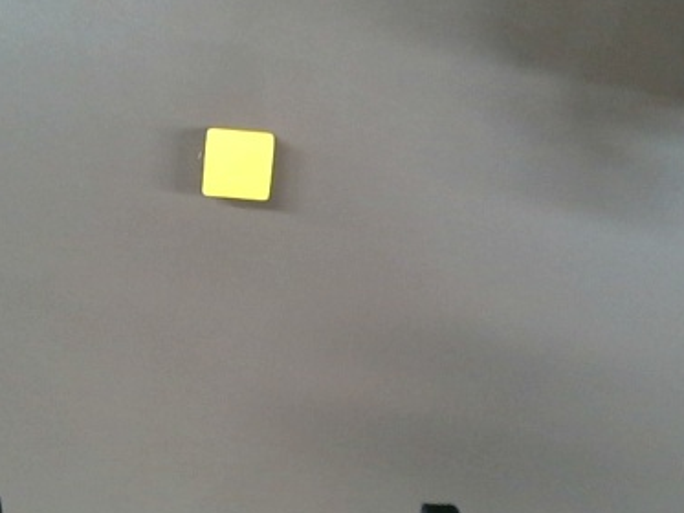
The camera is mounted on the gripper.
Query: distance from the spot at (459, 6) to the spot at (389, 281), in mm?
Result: It's about 225 mm.
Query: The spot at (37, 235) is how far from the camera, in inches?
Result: The camera is 21.8 in from the spot at (37, 235).
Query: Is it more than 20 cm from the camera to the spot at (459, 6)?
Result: Yes.
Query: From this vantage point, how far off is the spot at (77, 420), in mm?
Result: Roughly 586 mm.
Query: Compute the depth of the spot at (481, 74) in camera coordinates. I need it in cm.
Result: I'd say 57.9 cm.
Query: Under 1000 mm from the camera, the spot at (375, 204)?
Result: Yes.
